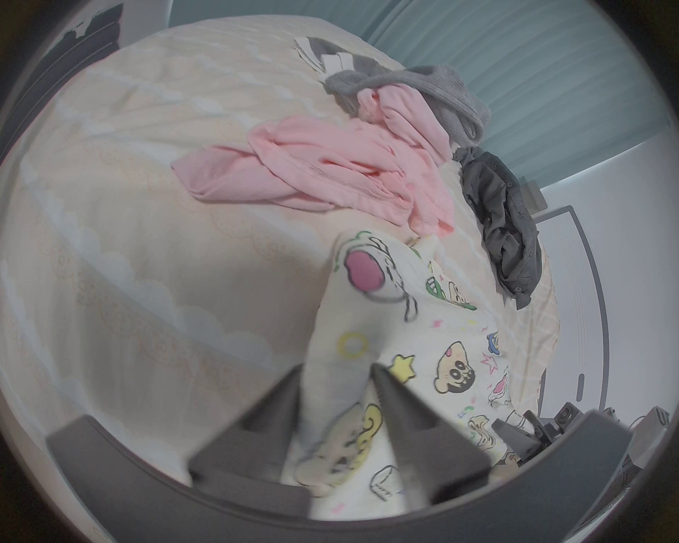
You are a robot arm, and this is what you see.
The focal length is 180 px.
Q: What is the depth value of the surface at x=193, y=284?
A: Looking through the camera, the surface at x=193, y=284 is about 0.08 m away.
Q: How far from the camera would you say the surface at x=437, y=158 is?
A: The surface at x=437, y=158 sits 0.18 m from the camera.
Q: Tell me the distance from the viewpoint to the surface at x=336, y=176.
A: Along the camera's viewing axis, the surface at x=336, y=176 is 0.12 m out.
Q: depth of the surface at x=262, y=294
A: The surface at x=262, y=294 sits 0.10 m from the camera.
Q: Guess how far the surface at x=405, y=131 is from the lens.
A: The surface at x=405, y=131 is at a depth of 0.15 m.
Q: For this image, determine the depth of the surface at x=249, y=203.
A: The camera depth at the surface at x=249, y=203 is 0.10 m.
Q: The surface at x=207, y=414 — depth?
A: The surface at x=207, y=414 appears at a camera distance of 0.07 m.
